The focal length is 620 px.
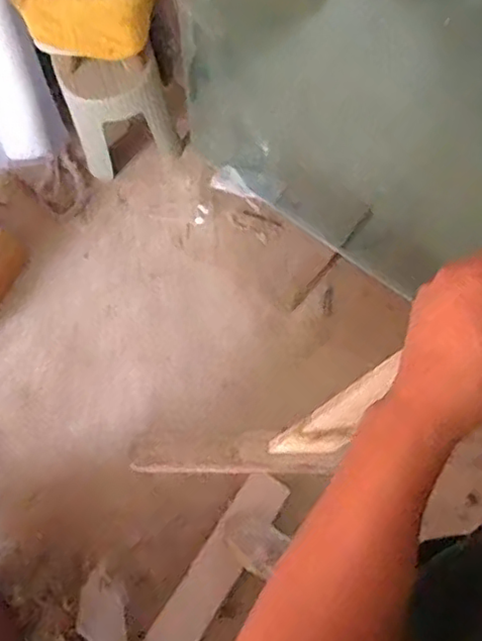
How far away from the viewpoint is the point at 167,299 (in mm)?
1716

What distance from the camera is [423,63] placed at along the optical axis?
1991 millimetres

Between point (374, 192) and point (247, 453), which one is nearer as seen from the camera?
point (247, 453)

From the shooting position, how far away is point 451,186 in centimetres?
196.2

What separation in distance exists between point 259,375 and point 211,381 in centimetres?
12.8

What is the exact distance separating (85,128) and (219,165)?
0.380 metres

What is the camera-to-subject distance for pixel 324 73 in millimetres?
1947

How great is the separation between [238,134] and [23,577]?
1.301 metres

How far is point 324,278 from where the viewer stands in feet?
5.493

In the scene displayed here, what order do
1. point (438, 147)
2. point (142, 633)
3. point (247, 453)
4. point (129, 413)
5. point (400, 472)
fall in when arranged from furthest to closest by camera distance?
point (438, 147), point (129, 413), point (142, 633), point (247, 453), point (400, 472)

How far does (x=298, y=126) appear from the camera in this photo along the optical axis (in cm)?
188.5

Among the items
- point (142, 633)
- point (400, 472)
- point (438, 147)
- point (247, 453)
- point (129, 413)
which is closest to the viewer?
point (400, 472)

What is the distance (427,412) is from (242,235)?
138.2 cm

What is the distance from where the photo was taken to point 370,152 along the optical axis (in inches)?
77.79

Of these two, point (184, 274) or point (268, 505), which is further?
point (184, 274)

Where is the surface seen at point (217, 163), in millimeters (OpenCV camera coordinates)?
(-67, -451, 1754)

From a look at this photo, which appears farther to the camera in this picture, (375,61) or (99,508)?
(375,61)

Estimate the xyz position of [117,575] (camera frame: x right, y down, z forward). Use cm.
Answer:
(-28.8, 59.7, 146.5)

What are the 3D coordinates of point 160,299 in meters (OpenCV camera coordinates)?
(-0.225, -0.059, 1.716)

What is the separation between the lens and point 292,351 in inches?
65.58

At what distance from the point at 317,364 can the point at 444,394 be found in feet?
4.194

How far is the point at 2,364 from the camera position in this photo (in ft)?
5.403

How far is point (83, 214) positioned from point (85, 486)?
0.759m
